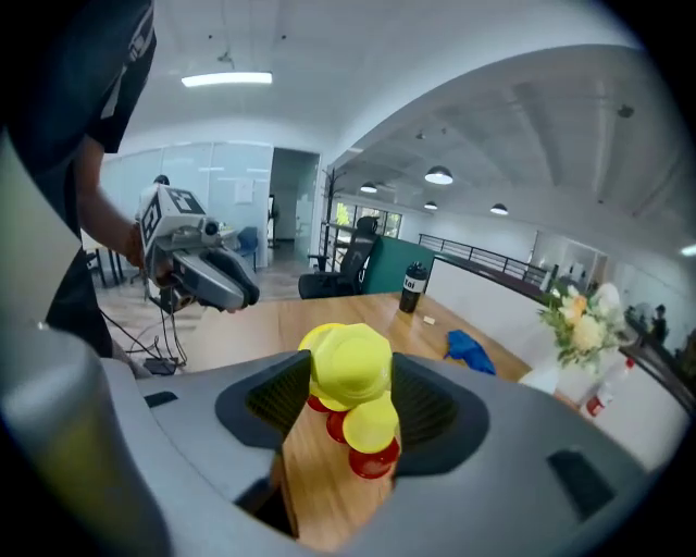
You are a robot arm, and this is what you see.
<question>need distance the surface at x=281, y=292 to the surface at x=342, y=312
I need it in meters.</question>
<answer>About 1.958 m, straight-line.</answer>
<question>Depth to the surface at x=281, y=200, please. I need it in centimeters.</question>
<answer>It's about 436.5 cm away.</answer>
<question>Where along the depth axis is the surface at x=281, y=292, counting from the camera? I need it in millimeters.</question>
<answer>2294 mm or so.</answer>
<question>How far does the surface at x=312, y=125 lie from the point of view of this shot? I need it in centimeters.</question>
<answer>Close to 237.2 cm.</answer>
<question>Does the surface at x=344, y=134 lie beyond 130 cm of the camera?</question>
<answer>Yes</answer>
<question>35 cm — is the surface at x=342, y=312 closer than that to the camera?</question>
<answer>No</answer>
